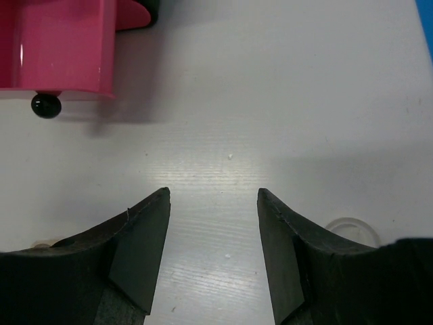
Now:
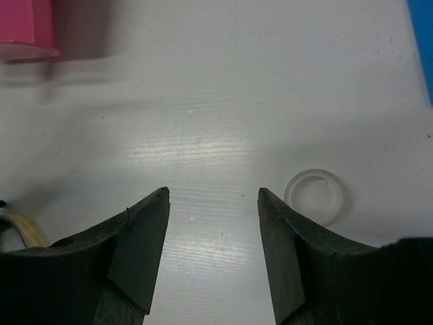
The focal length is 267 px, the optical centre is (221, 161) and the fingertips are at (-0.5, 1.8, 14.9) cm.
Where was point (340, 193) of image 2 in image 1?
[372, 240]
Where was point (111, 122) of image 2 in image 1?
[154, 160]
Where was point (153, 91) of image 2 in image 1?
[195, 133]
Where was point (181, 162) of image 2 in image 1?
[219, 202]
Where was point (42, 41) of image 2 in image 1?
[104, 88]
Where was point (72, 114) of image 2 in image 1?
[118, 149]
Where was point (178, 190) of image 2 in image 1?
[215, 228]
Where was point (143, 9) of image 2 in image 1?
[189, 60]
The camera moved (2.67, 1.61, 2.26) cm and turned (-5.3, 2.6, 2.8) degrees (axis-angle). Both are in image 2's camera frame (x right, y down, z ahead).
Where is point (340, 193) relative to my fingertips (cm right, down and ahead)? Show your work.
In image 1: (372, 240)
Lens distortion: small, but the shift is too small to rely on once the turn is undone
Depth by eye ≈ 22.9 cm
Right of the camera = (x − centre x) × depth / focal length = (340 − 221) × 22.9 / 267 = 10.2 cm
Down from the camera = (y − centre y) × depth / focal length = (193 − 161) × 22.9 / 267 = 2.7 cm
Offset = (right, down, depth) − fingertips = (10.2, 2.7, 22.9) − (-0.5, 1.8, 14.9) = (10.7, 0.9, 8.0) cm
Would closing now pinch that exact spot? no
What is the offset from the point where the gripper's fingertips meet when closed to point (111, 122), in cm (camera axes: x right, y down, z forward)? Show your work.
In image 1: (154, 160)
Lens distortion: small
With the camera's turn undone = (154, 160) rotated by (5.3, -2.6, -2.8) degrees = (140, 139)
Parallax in x = 140 − 111 = 29 px
Pixels from centre = 140 − 221 = -81 px
Depth = (focal length × move right − pixels from centre × move ahead) / parallax = (267 × 2.67 − (-81) × 2.26) / 29 = (712.89 − (-183.06)) / 29 = 895.95 / 29 = 30.9 cm
Right of the camera ≈ -12.9 cm
Down from the camera ≈ -4.5 cm
Offset = (right, down, depth) − fingertips = (-12.9, -4.5, 30.9) − (-0.5, 1.8, 14.9) = (-12.4, -6.3, 16.0) cm
Would closing now pinch that exact spot? no
